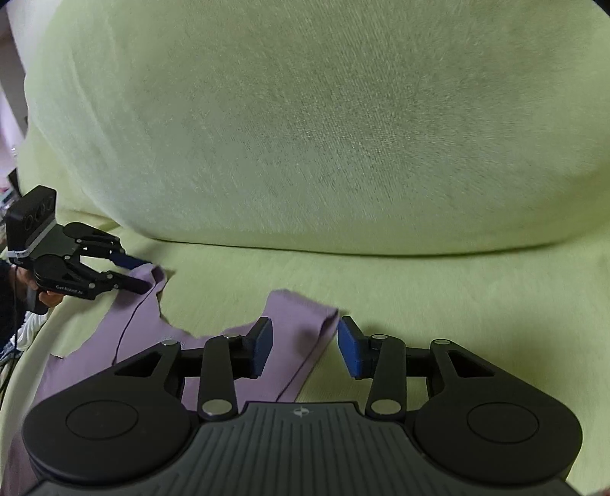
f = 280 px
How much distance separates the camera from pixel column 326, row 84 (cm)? approx. 14.0 centimetres
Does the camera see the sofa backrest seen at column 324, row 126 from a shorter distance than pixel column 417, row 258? yes
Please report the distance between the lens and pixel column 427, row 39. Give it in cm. approx. 10.1 centimetres
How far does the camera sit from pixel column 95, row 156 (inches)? approx. 10.6 inches
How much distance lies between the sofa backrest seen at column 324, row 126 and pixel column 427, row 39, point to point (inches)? approx. 3.3 inches
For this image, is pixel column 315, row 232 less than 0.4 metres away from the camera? yes
